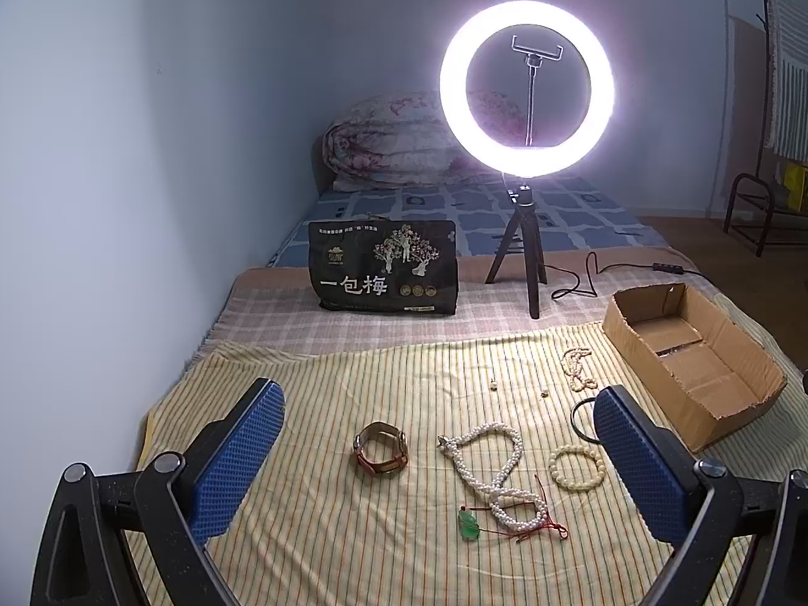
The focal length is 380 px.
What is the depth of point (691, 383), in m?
0.407
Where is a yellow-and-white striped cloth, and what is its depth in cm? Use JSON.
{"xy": [336, 583], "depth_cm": 23.7}
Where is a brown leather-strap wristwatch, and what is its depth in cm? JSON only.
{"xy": [379, 450], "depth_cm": 37.2}
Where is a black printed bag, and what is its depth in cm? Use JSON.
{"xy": [382, 274], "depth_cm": 58.2}
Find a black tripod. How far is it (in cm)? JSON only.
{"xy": [528, 233], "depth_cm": 57.6}
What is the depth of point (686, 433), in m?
0.331
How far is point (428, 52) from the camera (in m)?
1.498
